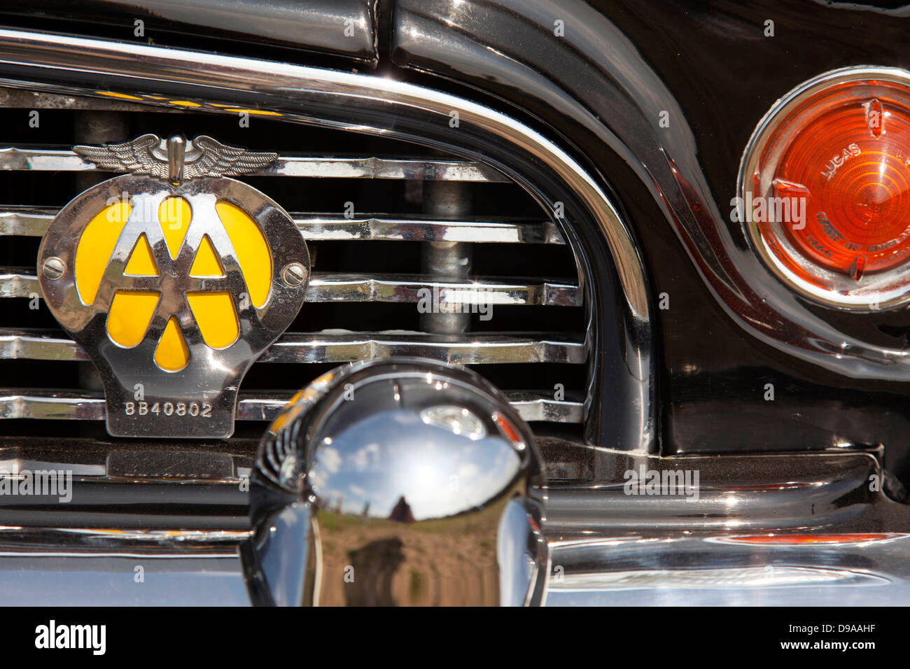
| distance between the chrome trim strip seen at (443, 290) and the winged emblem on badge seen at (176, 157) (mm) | 127 |
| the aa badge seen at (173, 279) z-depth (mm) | 572 |
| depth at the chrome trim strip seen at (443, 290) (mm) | 584 |
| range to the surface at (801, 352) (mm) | 577 |
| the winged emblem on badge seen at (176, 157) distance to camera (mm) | 571 |
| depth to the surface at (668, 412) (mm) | 586 |
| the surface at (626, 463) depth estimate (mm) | 579 |
